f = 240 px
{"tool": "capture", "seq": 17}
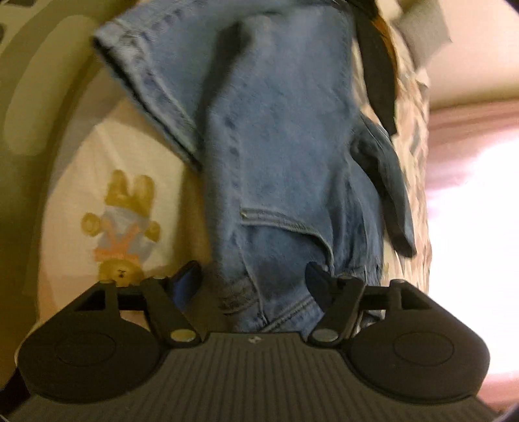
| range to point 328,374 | 4.5 cm |
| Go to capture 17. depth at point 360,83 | 43.1 cm |
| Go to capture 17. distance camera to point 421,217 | 95.0 cm |
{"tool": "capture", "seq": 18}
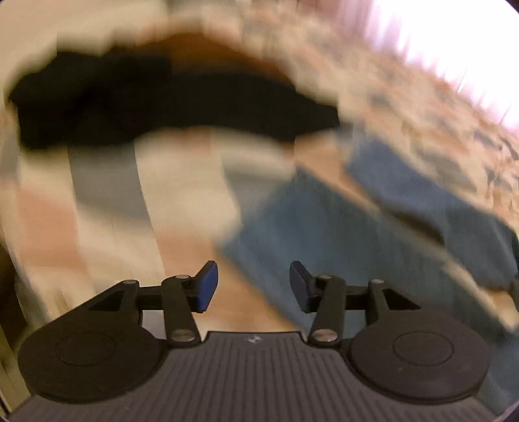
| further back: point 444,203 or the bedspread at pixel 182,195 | point 444,203 |
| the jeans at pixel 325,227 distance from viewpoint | 31.9 cm |
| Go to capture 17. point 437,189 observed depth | 154.8 cm |
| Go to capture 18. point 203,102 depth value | 37.3 cm |
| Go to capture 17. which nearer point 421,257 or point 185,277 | point 185,277 |
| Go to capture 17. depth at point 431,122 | 159.3 cm |
